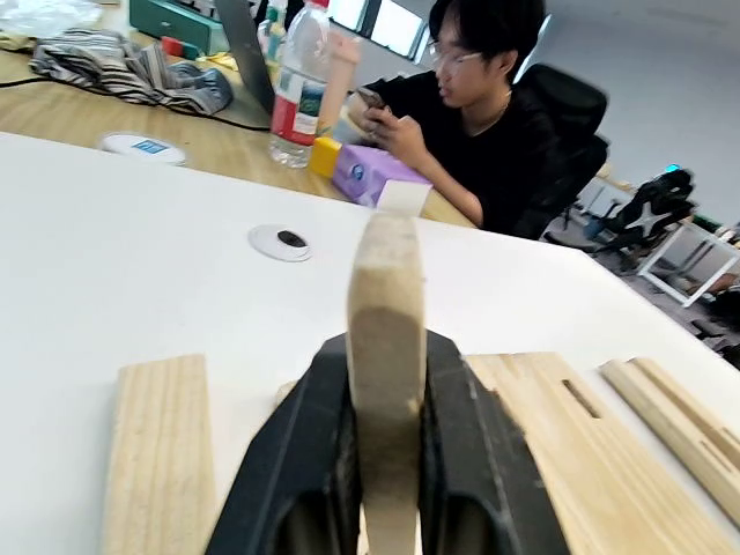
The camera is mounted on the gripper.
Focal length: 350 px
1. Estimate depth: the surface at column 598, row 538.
Approximately 19.2 centimetres.
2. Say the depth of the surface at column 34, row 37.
About 51.0 centimetres from the camera.
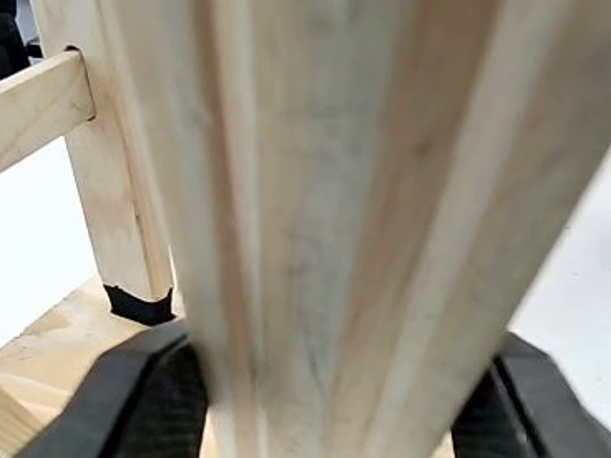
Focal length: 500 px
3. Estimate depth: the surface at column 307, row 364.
Approximately 7.0 centimetres.
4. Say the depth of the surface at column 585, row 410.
About 6.1 centimetres from the camera.
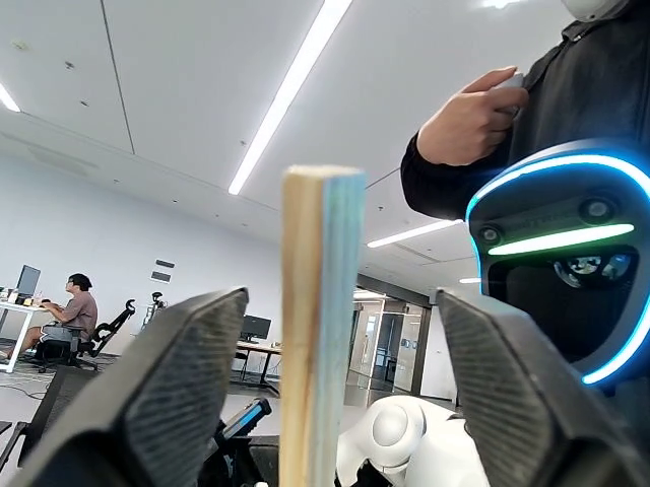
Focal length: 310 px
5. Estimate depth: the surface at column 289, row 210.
Approximately 6.0 centimetres.
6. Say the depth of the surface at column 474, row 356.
About 7.4 centimetres from the camera.
